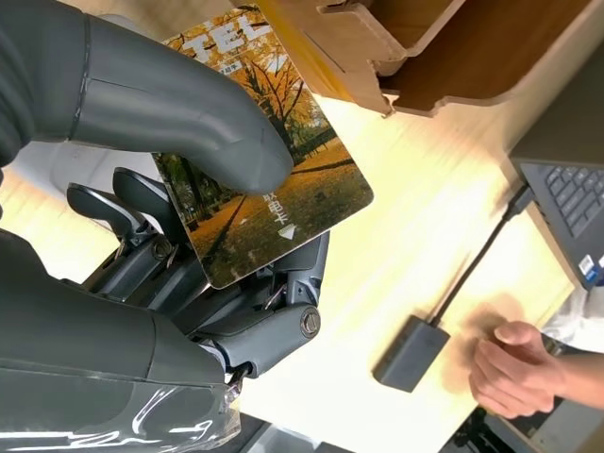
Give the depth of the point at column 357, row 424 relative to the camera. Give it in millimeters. ~400 millimeters
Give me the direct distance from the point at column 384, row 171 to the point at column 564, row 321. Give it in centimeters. ~69 centimeters
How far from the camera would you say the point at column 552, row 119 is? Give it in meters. ~0.34 meters
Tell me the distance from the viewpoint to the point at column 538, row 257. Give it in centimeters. ~44 centimeters
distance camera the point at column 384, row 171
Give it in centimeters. ~31 centimeters
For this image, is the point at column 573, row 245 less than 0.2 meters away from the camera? No
